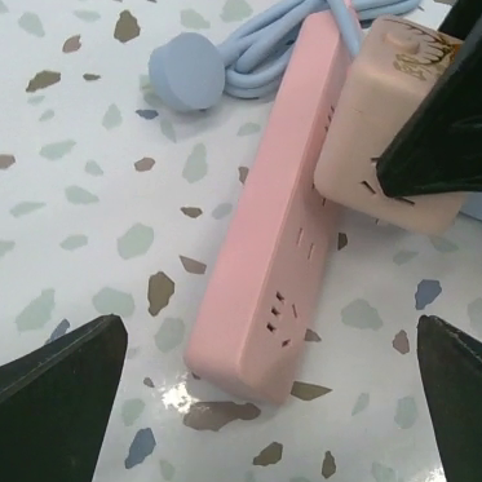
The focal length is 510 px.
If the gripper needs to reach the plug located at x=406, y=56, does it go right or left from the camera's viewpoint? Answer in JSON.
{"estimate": "right"}
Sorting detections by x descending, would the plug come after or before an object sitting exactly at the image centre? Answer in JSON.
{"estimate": "before"}
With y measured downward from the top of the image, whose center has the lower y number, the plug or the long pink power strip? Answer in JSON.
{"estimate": "the plug"}
